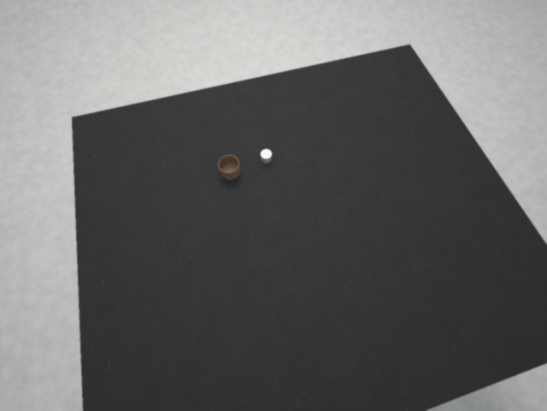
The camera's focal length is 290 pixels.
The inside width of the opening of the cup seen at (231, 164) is 6 cm.
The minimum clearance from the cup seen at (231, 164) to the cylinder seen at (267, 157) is 8 cm.
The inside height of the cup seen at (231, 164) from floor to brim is 4 cm.
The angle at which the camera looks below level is 67°.
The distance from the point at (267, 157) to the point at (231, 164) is 12 cm.
